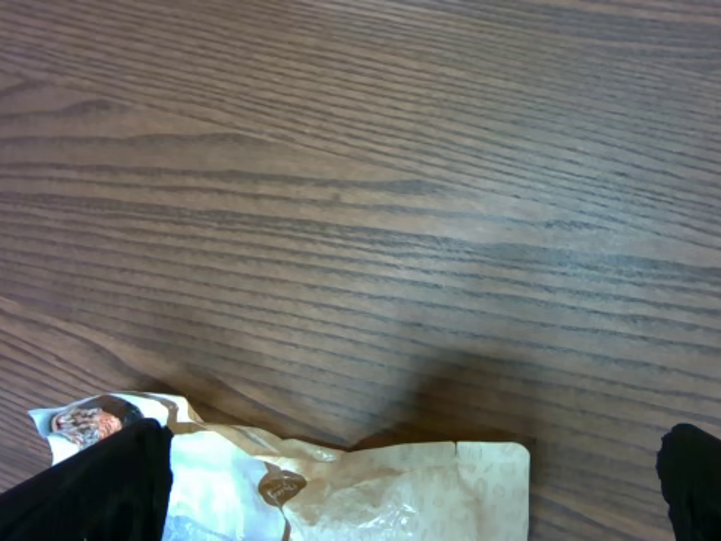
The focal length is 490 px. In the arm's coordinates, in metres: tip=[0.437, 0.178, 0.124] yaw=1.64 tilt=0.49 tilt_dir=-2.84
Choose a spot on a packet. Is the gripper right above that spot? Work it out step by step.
Packet: at (263, 487)
Going straight down, the gripper lands at: (465, 358)
Error right in the image ≈ -0.084 m
Error up in the image ≈ -0.053 m
Image right, in the arm's axes = (cos(yaw), sin(yaw)) = (cos(1.64), sin(1.64)) = (-0.069, 0.998)
Image up, in the arm's axes = (-sin(yaw), cos(yaw)) = (-0.998, -0.069)
Move = error right × image right + error up × image up = -0.084 × (-0.069, 0.998) + (-0.053) × (-0.998, -0.069) = (0.059, -0.080) m
New position = tip + move = (0.437, 0.178) + (0.059, -0.080) = (0.496, 0.098) m
Length of the move = √(0.059² + (-0.080)²) = 0.099 m
Lined up (within 0.02 m)? 0.099 ≥ 0.02, so no
